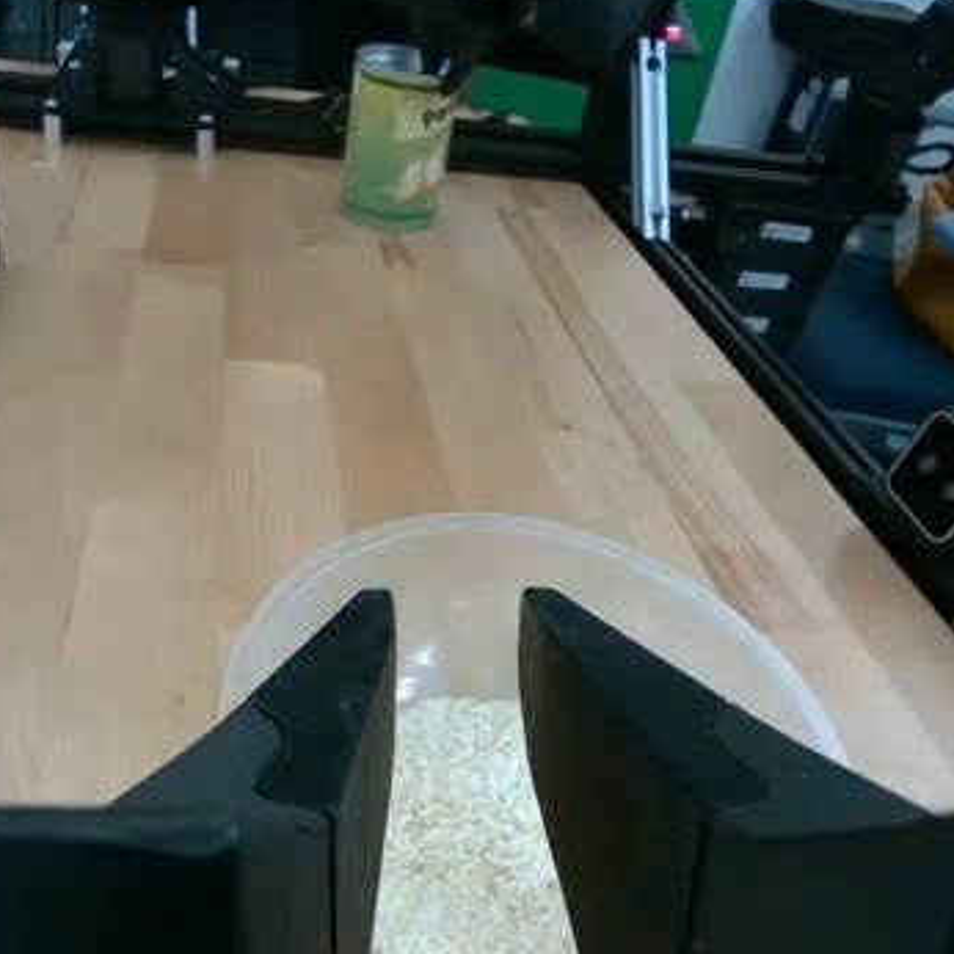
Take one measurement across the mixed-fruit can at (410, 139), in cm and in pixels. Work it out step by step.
True size ~ 6.3 cm
Edges: (345, 132), (446, 144)
Apparent size = sqrt((446 - 345)**2 + (144 - 132)**2) = 102 px
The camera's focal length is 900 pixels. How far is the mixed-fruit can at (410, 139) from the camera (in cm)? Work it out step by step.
Depth = focal length * true size / apparent size = 900 * 6.3 / 102 = 55.6 cm
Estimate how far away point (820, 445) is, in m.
0.437
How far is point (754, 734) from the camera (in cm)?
6.9
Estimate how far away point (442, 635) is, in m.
0.283
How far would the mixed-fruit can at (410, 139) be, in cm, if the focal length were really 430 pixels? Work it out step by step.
Depth = focal length * true size / apparent size = 430 * 6.3 / 102 = 26.6 cm
